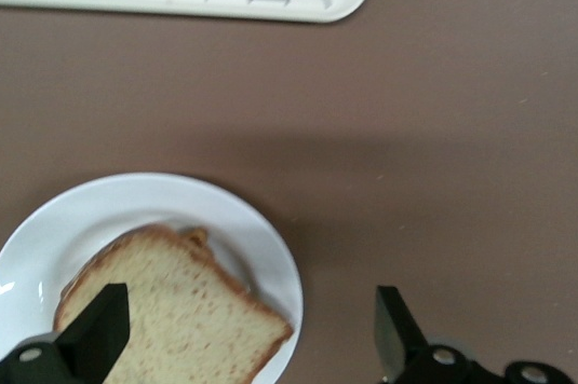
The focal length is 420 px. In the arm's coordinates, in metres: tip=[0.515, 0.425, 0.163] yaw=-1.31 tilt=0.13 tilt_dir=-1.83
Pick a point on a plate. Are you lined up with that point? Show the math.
Plate: at (56, 240)
Spot straight below the gripper: (243, 182)
Offset right in the picture ≈ -0.134 m
Offset up in the picture ≈ -0.032 m
Picture right, in the arm's axes = (cos(yaw), sin(yaw)) = (cos(-1.31), sin(-1.31)) = (0.258, -0.966)
Picture up, in the arm's axes = (-sin(yaw), cos(yaw)) = (0.966, 0.258)
Move = offset right · picture right + offset up · picture up = -0.134 · (0.258, -0.966) + (-0.032) · (0.966, 0.258) = (-0.065, 0.121) m
New position = tip + move = (0.515, 0.425) + (-0.065, 0.121) = (0.450, 0.546) m
Length of the move = √((-0.065)² + 0.121²) = 0.137 m
Lined up (within 0.02 m)? 0.137 ≥ 0.02, so no
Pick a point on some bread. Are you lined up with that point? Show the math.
Bread: at (202, 336)
Spot straight below the gripper: (243, 182)
Offset right in the picture ≈ -0.032 m
Offset up in the picture ≈ -0.094 m
Picture right, in the arm's axes = (cos(yaw), sin(yaw)) = (cos(-1.31), sin(-1.31)) = (0.258, -0.966)
Picture up, in the arm's axes = (-sin(yaw), cos(yaw)) = (0.966, 0.258)
Move = offset right · picture right + offset up · picture up = -0.032 · (0.258, -0.966) + (-0.094) · (0.966, 0.258) = (-0.099, 0.007) m
New position = tip + move = (0.515, 0.425) + (-0.099, 0.007) = (0.416, 0.432) m
Length of the move = √((-0.099)² + 0.007²) = 0.099 m
Lined up (within 0.02 m)? 0.099 ≥ 0.02, so no
